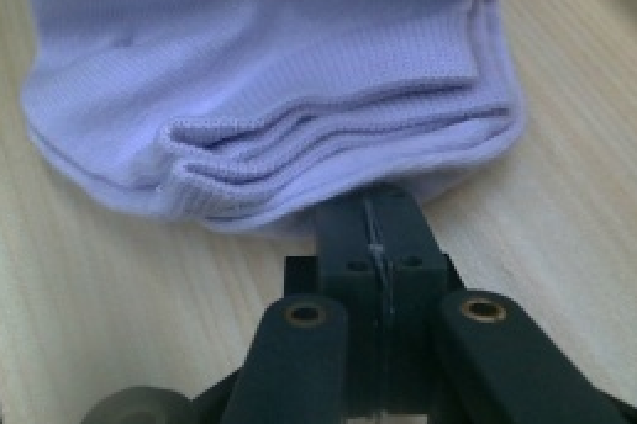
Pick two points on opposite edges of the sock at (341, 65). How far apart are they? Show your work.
Real span ≈ 9.2 cm
Opposite edges: (33, 65), (509, 65)
Apparent span = 509 − 33 = 476 px
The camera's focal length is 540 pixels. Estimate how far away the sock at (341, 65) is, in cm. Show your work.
Distance = focal length × real span ÷ apparent span = 540 × 9.2 ÷ 476 = 10.4 cm
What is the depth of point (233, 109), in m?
0.093
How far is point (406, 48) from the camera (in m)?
0.097
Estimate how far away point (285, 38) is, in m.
0.100
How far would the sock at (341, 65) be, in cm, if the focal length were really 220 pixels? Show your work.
Distance = focal length × real span ÷ apparent span = 220 × 9.2 ÷ 476 = 4.3 cm
